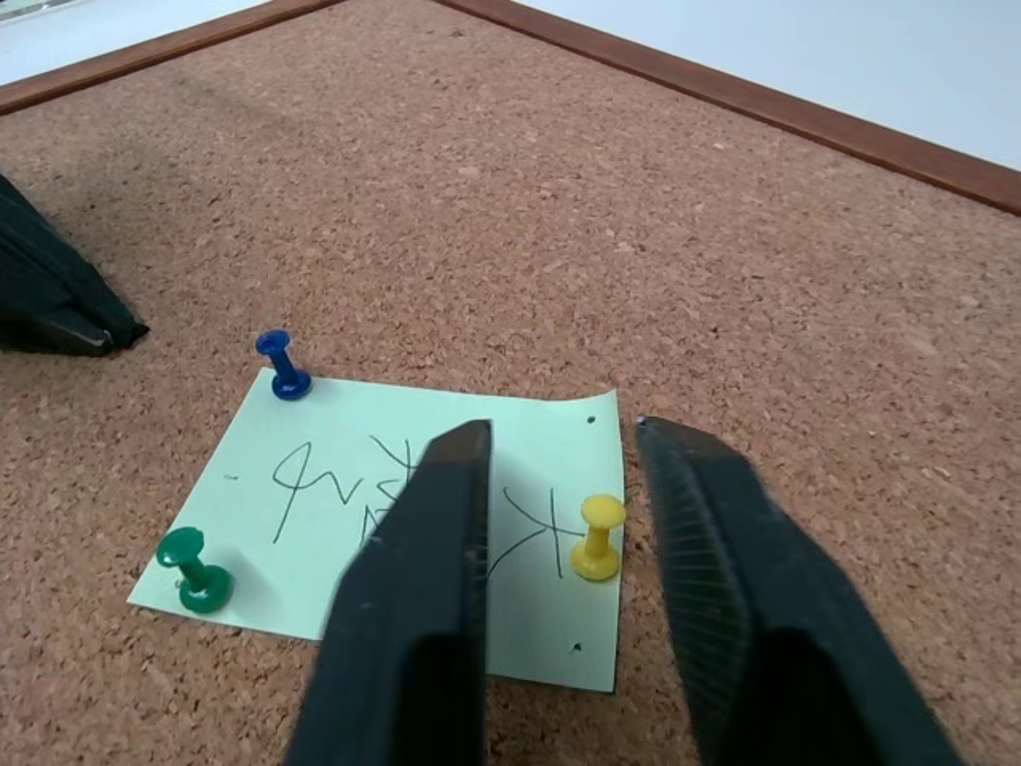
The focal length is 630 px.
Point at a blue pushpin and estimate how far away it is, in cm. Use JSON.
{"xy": [284, 364], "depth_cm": 12.5}
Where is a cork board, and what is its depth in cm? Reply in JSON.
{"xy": [480, 208], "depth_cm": 17.1}
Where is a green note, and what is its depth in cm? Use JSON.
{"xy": [335, 533], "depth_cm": 10.9}
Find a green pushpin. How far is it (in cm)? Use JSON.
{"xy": [192, 567], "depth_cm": 9.7}
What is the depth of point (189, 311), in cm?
14.7
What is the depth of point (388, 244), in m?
0.162
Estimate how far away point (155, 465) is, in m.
0.119
